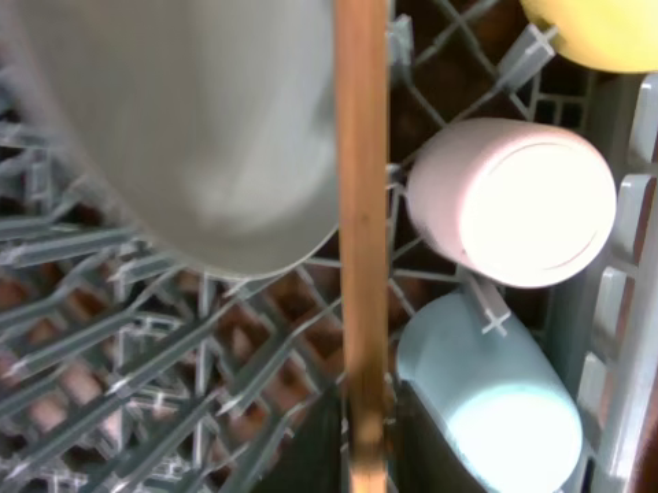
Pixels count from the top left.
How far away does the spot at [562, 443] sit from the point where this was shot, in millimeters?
159 millimeters
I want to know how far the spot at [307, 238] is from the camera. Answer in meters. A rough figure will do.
0.19 meters
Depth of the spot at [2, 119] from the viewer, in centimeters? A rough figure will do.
30 centimeters
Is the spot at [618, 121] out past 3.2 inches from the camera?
Yes
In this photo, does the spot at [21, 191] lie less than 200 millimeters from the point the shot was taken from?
No
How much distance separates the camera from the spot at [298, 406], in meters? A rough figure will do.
0.28 meters
